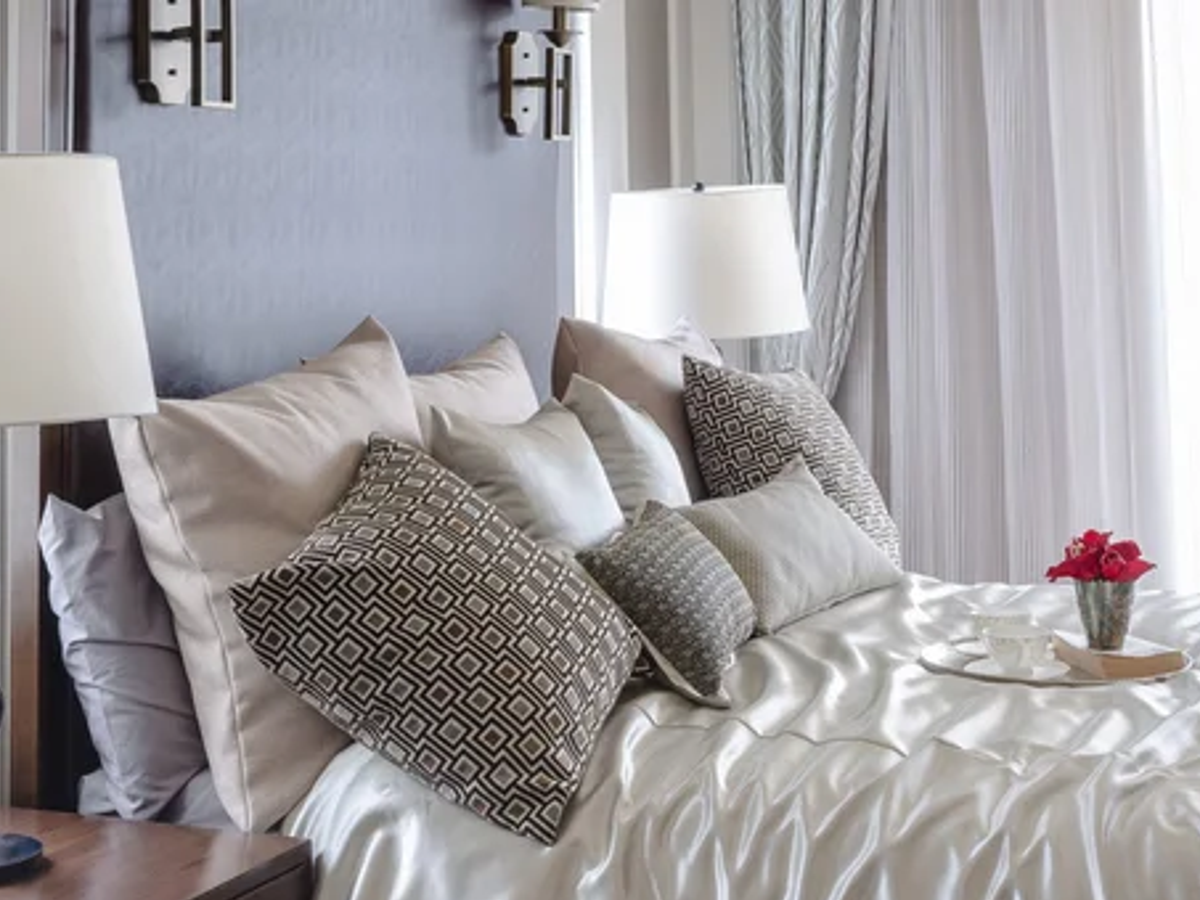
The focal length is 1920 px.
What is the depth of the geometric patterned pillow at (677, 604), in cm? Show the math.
Endpoints: (609, 538), (728, 705)
True span ≈ 29.2 cm
Span in the image = √((728 − 609)² + (705 − 538)²) = 205 px
Distance = focal length × true span ÷ span in the image = 1920 × 29.2 ÷ 205 = 273.5 cm
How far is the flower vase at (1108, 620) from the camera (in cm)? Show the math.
Endpoints: (1104, 580), (1104, 651)
True span ≈ 10.6 cm
Span in the image = 651 − 580 = 71 px
Distance = focal length × true span ÷ span in the image = 1920 × 10.6 ÷ 71 = 286.6 cm
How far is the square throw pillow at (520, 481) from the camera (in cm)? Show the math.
Endpoints: (436, 406), (598, 542)
True span ≈ 31.4 cm
Span in the image = √((598 − 436)² + (542 − 406)²) = 212 px
Distance = focal length × true span ÷ span in the image = 1920 × 31.4 ÷ 212 = 284.4 cm
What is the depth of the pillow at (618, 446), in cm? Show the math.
Endpoints: (573, 375), (691, 503)
True span ≈ 30.1 cm
Span in the image = √((691 − 573)² + (503 − 375)²) = 174 px
Distance = focal length × true span ÷ span in the image = 1920 × 30.1 ÷ 174 = 332.1 cm
